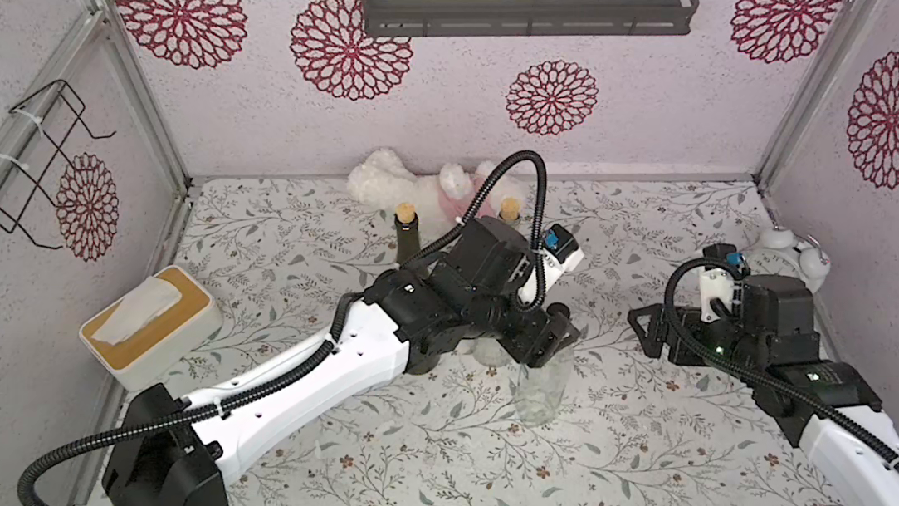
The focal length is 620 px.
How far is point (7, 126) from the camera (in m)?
0.780
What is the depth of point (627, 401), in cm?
94.2
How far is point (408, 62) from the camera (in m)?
1.086
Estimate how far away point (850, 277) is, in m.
0.980
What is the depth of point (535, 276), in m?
0.646
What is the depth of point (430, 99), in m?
1.144
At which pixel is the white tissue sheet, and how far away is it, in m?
(146, 300), 0.989 m
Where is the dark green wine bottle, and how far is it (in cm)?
(407, 232), 74.4 cm
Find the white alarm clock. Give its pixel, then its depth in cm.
(804, 259), 96.3 cm
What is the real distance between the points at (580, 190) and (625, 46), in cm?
29.0
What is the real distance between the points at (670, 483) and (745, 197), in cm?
61.7
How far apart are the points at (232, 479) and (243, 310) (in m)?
0.621
